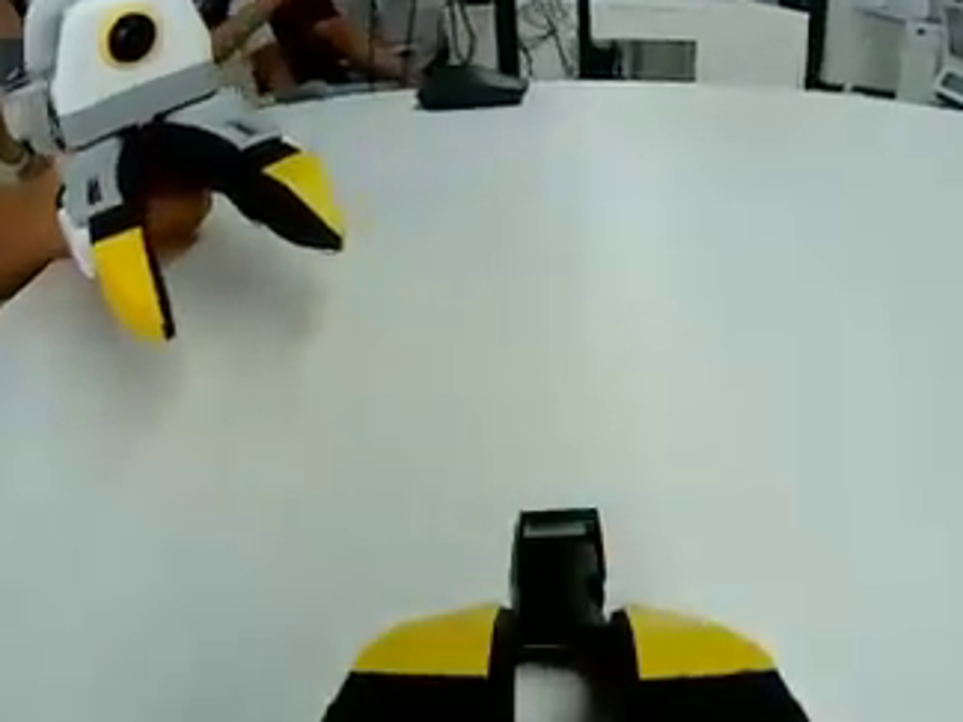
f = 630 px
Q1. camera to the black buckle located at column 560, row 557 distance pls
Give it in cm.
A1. 13.8

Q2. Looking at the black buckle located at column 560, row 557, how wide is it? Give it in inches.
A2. 0.8

